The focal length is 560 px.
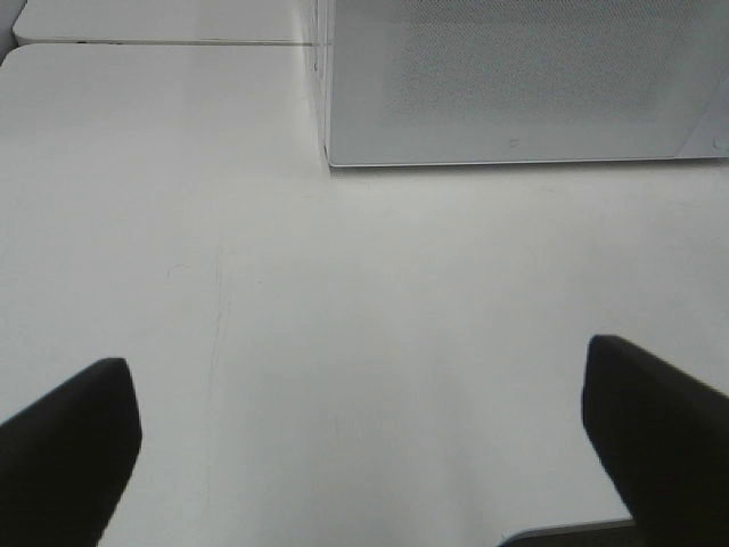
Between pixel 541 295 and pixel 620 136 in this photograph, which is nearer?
pixel 541 295

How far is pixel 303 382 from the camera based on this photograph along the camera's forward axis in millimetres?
393

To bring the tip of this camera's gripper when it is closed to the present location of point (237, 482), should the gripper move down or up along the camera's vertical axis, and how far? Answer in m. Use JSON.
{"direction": "down", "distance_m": 0.111}

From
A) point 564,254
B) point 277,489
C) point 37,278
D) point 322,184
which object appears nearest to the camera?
point 277,489

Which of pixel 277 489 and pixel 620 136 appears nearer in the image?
pixel 277 489

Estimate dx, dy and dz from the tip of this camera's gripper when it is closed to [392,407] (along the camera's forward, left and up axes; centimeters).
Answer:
(26.5, -2.1, -7.7)

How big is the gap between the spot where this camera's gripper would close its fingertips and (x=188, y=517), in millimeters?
265

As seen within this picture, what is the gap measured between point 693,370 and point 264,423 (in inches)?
12.41

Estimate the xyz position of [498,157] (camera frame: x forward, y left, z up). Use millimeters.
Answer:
(540, -130, 87)

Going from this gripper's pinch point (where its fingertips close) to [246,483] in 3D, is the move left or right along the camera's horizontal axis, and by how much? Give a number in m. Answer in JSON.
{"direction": "left", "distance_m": 0.071}

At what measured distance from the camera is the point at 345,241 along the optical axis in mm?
483

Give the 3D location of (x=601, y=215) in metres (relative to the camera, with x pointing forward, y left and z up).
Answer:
(0.527, -0.223, 0.031)

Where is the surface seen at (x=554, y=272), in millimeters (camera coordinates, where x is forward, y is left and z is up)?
(476, -162, -20)

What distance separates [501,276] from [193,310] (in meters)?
0.249

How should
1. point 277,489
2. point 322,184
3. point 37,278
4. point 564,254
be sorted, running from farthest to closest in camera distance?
point 322,184
point 564,254
point 37,278
point 277,489

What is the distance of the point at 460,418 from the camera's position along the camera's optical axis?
15.13 inches

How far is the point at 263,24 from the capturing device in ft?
2.353

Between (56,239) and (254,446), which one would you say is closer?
(254,446)

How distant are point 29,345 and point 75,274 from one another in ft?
0.216

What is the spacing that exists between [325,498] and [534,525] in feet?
0.418

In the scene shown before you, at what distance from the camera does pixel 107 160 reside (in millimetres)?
529

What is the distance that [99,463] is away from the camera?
0.343 ft

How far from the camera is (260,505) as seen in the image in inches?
13.33

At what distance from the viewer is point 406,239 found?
0.489 m

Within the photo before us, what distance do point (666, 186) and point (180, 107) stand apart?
0.499m

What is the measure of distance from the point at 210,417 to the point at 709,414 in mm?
336

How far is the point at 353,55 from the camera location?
0.434 metres
